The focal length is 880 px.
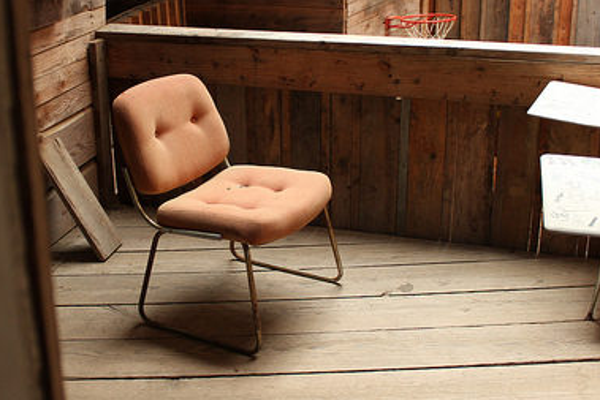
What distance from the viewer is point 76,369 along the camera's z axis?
260cm

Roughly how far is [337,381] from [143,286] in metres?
0.73

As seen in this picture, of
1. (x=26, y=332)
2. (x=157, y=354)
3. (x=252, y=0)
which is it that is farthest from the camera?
(x=252, y=0)

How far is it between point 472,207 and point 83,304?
1.48 m

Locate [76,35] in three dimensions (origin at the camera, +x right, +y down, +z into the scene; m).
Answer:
(-0.88, -0.65, 3.41)

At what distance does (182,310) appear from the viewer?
2930 millimetres

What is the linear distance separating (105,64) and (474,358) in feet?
6.30

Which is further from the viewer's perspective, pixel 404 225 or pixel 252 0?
pixel 252 0

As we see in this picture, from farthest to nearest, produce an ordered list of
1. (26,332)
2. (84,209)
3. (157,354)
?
(84,209) → (157,354) → (26,332)

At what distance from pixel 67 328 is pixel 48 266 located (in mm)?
2290

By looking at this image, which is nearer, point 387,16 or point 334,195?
point 334,195

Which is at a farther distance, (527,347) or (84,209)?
(84,209)

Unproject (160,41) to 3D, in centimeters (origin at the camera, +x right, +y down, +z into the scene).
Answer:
(-57, -64, 353)

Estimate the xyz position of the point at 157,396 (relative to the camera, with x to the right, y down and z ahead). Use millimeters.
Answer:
(-398, 547, 2468)

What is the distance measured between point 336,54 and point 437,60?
0.38 metres

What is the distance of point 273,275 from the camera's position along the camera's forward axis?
3.18 m

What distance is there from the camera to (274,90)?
3.48 meters

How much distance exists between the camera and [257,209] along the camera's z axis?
8.90 feet

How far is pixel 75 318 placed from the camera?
2.90m

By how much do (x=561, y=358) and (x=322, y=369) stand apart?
2.31ft

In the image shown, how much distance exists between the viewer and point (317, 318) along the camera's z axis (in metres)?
2.87

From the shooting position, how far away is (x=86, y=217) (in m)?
3.32

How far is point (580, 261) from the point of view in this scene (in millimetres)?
3283
